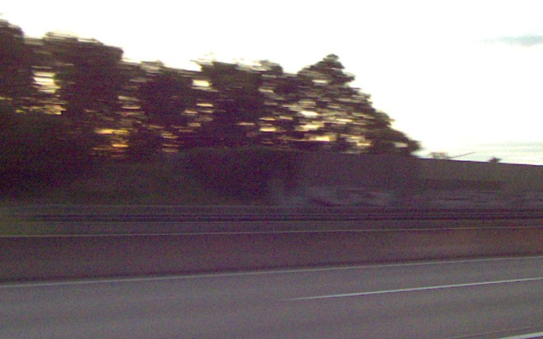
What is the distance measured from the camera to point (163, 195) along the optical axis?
39.8m

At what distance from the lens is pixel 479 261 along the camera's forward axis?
16.5 m

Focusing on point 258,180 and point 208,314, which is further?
point 258,180

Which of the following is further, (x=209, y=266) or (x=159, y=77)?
(x=159, y=77)

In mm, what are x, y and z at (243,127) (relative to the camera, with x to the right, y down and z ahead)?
(-2197, -3162, 49608)

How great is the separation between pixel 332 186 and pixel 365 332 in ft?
120

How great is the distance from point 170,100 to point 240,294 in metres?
39.0

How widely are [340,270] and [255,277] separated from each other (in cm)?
240

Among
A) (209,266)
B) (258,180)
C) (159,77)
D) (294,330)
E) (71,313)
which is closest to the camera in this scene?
(294,330)

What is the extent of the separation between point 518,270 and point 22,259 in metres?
10.7

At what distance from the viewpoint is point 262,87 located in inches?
2135

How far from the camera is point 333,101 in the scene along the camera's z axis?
5438 cm

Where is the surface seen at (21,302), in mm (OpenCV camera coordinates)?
(-3637, 1859, 9064)

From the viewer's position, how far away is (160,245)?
1338cm

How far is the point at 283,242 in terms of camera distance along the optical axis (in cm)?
1503

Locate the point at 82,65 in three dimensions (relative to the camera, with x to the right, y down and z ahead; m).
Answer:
(-13.04, -6.85, 43.88)

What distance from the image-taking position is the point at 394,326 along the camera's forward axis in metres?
7.73

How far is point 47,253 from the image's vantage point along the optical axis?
12.1 metres

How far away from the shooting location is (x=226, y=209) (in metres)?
38.1

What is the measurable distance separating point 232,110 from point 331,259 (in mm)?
35329

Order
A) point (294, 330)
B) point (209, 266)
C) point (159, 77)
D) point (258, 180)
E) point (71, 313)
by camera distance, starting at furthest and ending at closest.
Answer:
1. point (159, 77)
2. point (258, 180)
3. point (209, 266)
4. point (71, 313)
5. point (294, 330)

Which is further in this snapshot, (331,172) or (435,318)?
(331,172)

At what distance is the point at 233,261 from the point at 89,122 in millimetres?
26553
